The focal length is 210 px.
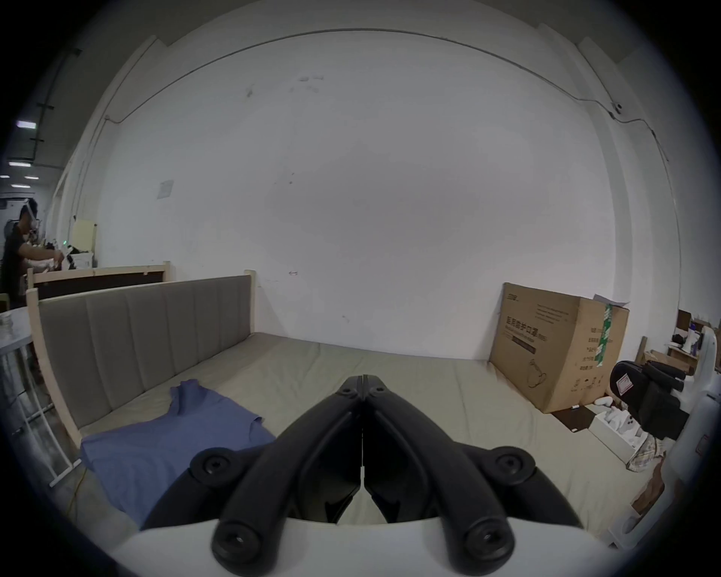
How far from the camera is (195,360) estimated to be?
699 mm

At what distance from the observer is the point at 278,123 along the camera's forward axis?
109.2cm

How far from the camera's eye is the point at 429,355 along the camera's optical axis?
1.196m

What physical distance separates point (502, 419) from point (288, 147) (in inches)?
69.49

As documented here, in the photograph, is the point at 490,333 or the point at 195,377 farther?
the point at 490,333

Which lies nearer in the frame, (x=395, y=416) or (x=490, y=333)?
(x=395, y=416)

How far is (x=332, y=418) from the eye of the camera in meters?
0.072

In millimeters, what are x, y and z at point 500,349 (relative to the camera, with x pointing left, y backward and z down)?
(-819, -1057, 355)

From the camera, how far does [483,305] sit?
1.136m

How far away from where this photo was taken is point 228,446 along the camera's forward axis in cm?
37.3

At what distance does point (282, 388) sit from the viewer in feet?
2.301

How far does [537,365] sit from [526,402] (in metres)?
0.174

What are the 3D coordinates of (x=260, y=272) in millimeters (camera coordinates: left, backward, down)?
(608, -1208, -101)

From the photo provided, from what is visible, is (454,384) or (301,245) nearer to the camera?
(454,384)

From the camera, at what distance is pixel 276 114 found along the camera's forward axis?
1.084m

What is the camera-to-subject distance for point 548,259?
1.067 meters

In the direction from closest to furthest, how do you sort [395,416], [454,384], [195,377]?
[395,416] < [195,377] < [454,384]

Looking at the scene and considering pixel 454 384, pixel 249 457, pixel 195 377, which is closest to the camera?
pixel 249 457

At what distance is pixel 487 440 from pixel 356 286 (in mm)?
950

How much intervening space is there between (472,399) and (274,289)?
1.176 metres

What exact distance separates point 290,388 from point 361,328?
1.894 feet

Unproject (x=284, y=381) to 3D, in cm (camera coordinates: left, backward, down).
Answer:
(29.4, -74.6, 35.7)

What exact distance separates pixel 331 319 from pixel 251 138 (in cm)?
135.4
